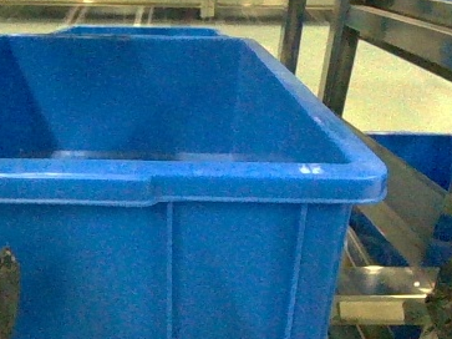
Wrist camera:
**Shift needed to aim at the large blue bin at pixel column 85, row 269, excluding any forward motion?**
left: 61mm and down: 111mm

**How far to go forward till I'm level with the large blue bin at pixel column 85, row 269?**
117mm

